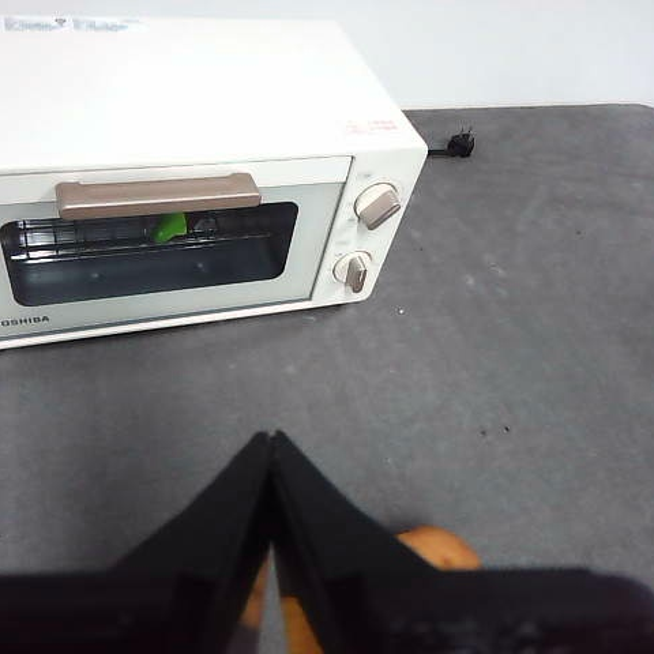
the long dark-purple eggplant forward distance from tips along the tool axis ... 38.1 cm
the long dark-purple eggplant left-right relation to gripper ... Left
